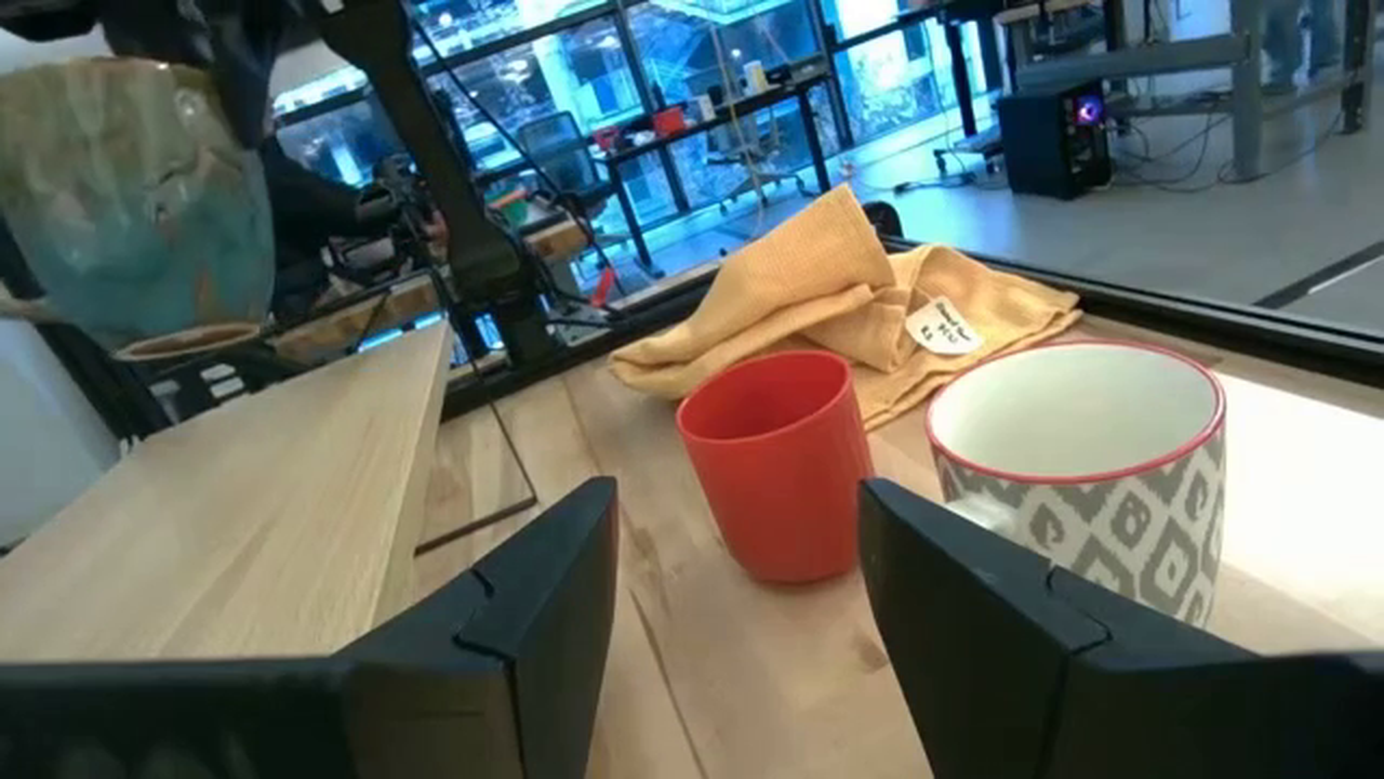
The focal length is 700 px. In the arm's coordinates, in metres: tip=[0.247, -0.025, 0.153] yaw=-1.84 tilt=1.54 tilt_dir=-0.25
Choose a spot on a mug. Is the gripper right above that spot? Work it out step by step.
Mug: at (130, 195)
Where the gripper would land: below the image
Gap right in the image ~ -0.230 m
Gap up in the image ~ 0.209 m
Image right, in the arm's axes = (cos(yaw), sin(yaw)) = (cos(-1.84), sin(-1.84)) = (-0.266, -0.964)
Image up, in the arm's axes = (-sin(yaw), cos(yaw)) = (0.964, -0.266)
Move = gap right * image right + gap up * image up = -0.230 * (-0.266, -0.964) + 0.209 * (0.964, -0.266) = (0.263, 0.166) m
Target = tip + move = (0.247, -0.025) + (0.263, 0.166) = (0.510, 0.141) m
Length of the move = sqrt(0.263**2 + 0.166**2) = 0.311 m
Lined up (within 0.02 m)? 0.311 >= 0.02, so no
